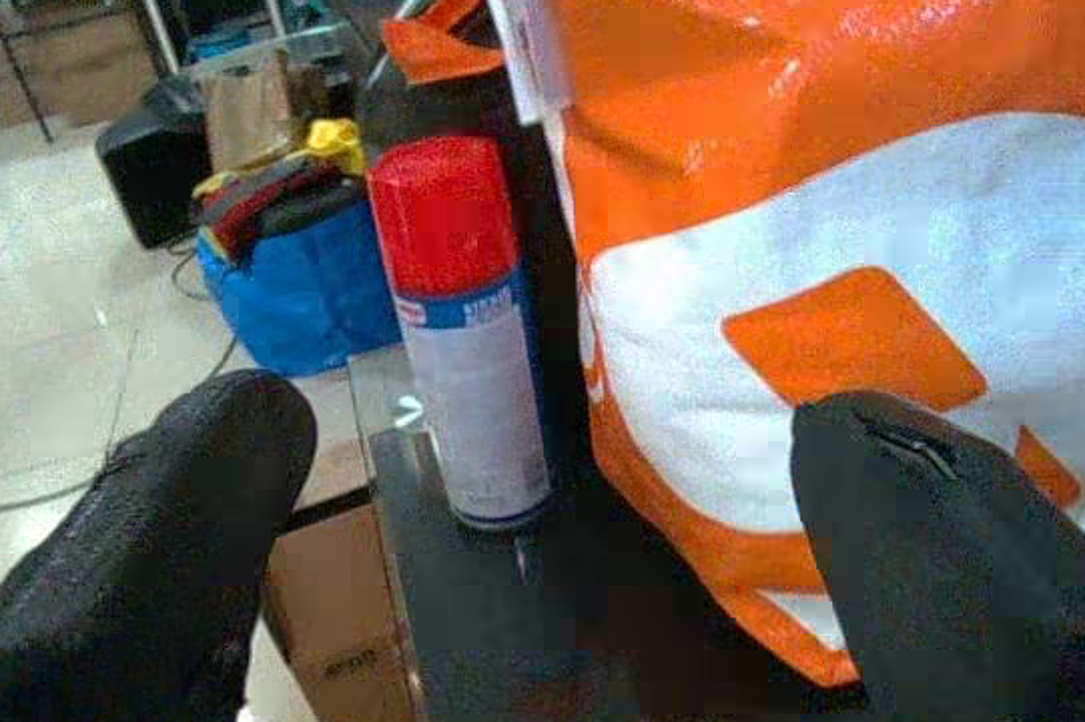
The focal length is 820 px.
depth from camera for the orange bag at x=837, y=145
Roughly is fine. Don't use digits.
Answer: Twenty-two centimetres
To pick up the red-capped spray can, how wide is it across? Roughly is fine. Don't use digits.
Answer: Six centimetres
